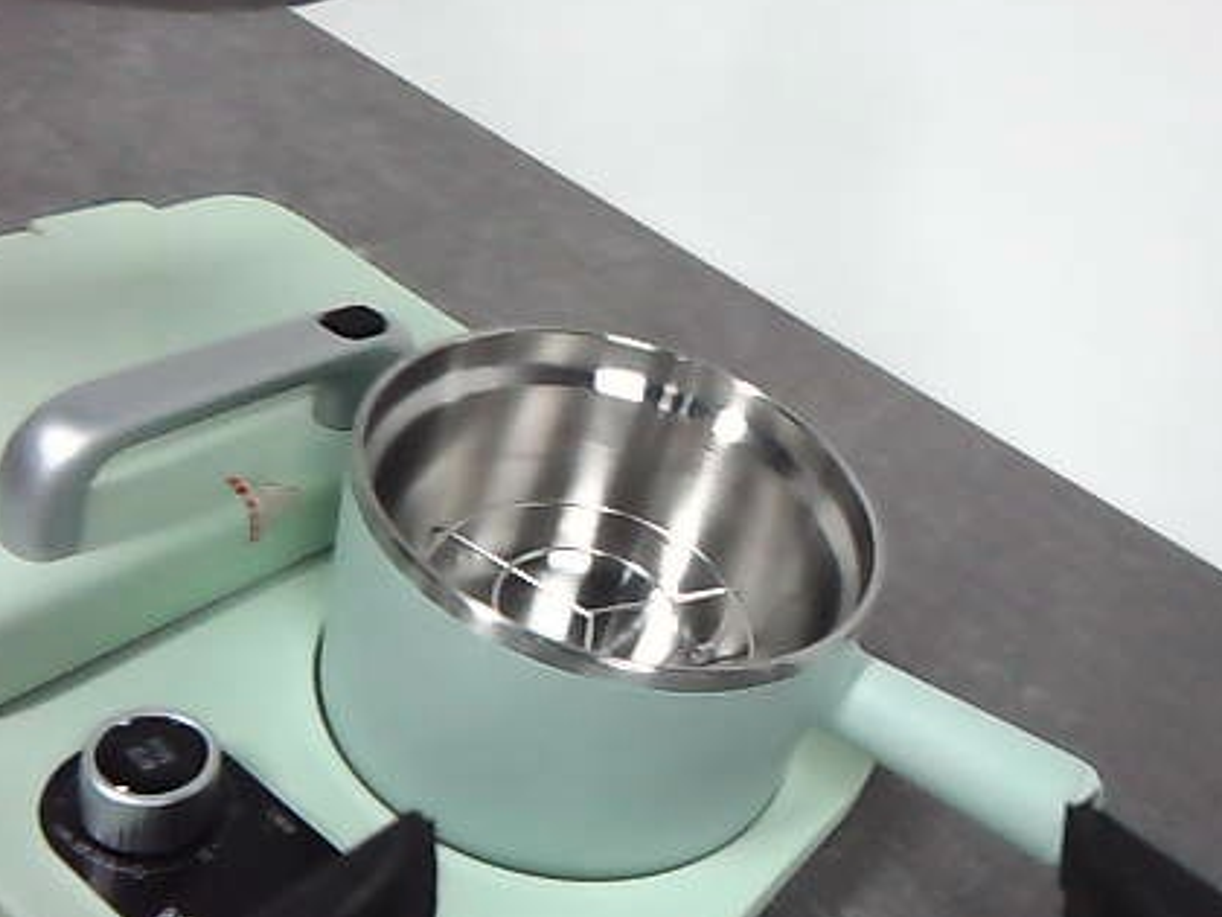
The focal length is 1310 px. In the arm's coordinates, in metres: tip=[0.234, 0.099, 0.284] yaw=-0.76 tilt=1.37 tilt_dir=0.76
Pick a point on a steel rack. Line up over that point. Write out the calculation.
Steel rack: pixel (586, 586)
Going straight down, the gripper lands: below the picture
Error right in the picture ≈ -0.010 m
Error up in the picture ≈ 0.256 m
Picture right, in the arm's axes = (cos(yaw), sin(yaw)) = (cos(-0.76), sin(-0.76)) = (0.725, -0.689)
Picture up, in the arm's axes = (-sin(yaw), cos(yaw)) = (0.689, 0.725)
Move = error right × picture right + error up × picture up = -0.010 × (0.725, -0.689) + 0.256 × (0.689, 0.725) = (0.169, 0.192) m
New position = tip + move = (0.234, 0.099) + (0.169, 0.192) = (0.403, 0.291) m
Distance to move = √(0.169² + 0.192²) = 0.256 m
Lined up before moving (within 0.02 m)? 0.256 ≥ 0.02, so no
